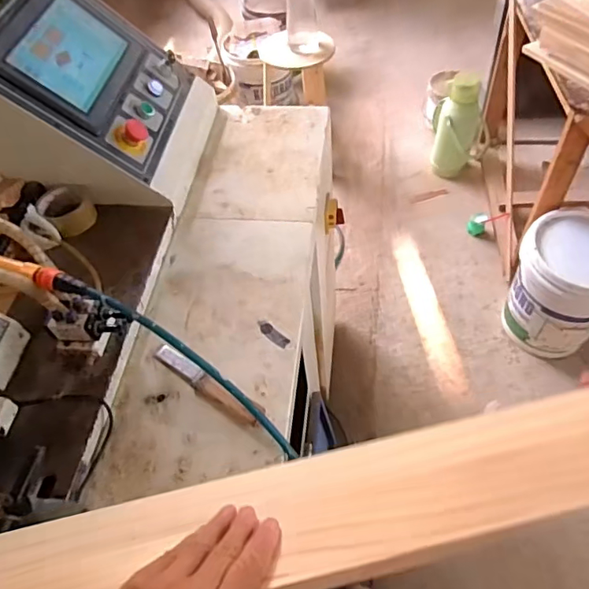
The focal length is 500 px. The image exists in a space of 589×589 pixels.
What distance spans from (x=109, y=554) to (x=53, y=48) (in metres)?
0.750

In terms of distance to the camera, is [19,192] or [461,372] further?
[461,372]

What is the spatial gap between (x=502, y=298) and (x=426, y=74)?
1.352m

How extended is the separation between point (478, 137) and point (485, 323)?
782mm

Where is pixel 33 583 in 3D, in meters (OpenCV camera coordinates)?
(-0.221, 0.245, 0.432)

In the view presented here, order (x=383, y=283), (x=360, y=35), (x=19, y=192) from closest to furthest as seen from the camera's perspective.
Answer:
(x=19, y=192) < (x=383, y=283) < (x=360, y=35)

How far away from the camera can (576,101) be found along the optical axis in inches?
43.14

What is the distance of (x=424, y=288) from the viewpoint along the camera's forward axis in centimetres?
168.0

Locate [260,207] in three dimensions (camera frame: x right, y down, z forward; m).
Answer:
(-0.060, -0.155, 0.883)

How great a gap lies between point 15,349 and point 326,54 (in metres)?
1.473

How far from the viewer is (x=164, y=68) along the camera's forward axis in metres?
0.954

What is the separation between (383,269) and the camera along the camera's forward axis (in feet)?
5.736

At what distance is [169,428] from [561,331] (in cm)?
115.8

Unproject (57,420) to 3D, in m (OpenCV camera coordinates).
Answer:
(-0.302, 0.161, 0.648)

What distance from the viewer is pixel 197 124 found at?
0.972 meters

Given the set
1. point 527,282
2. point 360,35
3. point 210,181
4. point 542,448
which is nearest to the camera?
point 542,448

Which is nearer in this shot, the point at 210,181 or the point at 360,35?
the point at 210,181

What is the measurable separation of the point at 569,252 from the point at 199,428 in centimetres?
109.3

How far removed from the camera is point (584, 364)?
1472mm

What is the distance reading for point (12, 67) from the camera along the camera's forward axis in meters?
0.751

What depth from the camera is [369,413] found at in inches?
56.73

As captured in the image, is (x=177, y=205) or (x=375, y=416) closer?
(x=177, y=205)

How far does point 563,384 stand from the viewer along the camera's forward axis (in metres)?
1.435
